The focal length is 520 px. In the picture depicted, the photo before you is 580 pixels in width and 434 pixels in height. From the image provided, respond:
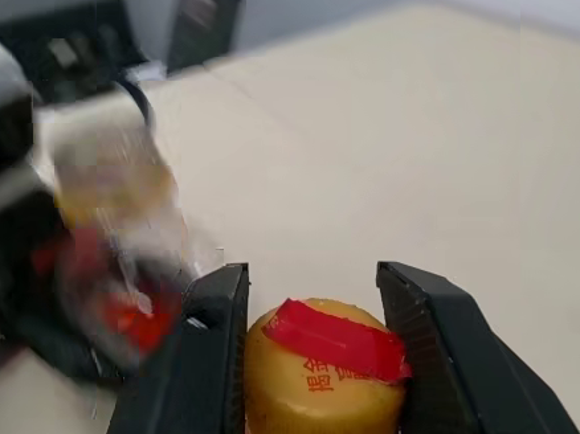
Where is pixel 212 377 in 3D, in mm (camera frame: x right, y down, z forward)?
(-9, 20, 63)

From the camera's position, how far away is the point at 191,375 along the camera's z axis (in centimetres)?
6.3

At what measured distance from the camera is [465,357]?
68 millimetres

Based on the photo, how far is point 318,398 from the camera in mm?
76

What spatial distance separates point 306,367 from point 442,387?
0.02m

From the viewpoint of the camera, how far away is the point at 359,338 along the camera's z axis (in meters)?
0.08

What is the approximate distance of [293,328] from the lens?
0.274 feet

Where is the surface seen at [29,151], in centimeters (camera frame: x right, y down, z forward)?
(-9.7, -2.4, 18.7)

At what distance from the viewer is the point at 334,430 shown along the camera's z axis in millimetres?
74

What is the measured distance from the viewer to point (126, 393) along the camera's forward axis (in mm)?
63

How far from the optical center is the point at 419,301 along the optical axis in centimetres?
8.0

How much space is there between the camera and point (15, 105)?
170mm

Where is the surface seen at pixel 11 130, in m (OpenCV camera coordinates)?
(-0.097, -0.030, 0.175)
